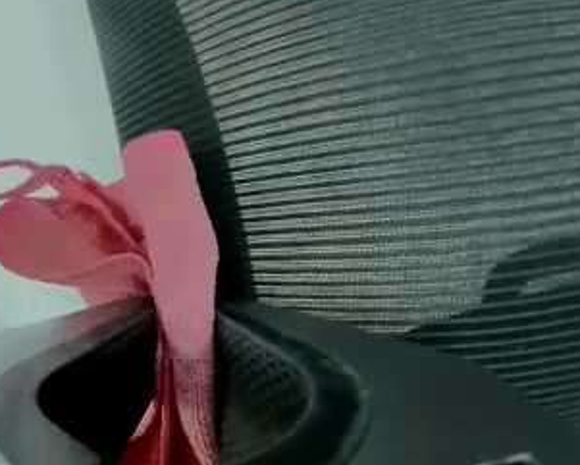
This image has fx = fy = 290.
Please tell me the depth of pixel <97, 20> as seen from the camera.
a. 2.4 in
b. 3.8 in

b

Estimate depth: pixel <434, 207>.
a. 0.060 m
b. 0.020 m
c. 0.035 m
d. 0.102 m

d

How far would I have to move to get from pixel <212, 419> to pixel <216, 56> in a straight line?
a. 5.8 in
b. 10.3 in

a

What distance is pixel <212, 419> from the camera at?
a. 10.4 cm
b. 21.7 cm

a

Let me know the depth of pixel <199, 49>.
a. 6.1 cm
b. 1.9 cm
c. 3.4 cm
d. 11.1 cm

d

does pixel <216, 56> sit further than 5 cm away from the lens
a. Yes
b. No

a

